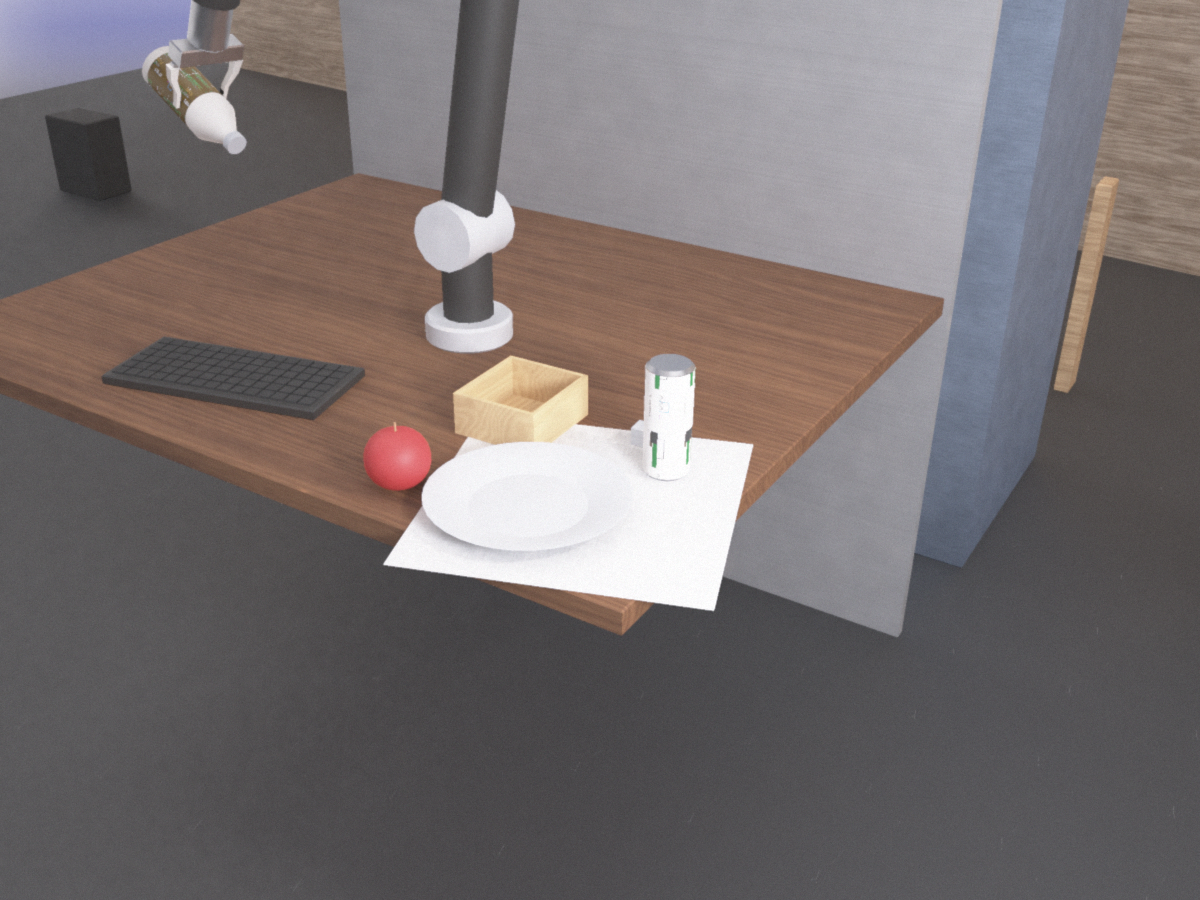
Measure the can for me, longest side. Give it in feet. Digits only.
0.5
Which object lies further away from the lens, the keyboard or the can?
keyboard
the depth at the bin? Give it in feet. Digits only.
5.0
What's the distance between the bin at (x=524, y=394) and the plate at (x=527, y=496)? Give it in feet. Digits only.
0.8
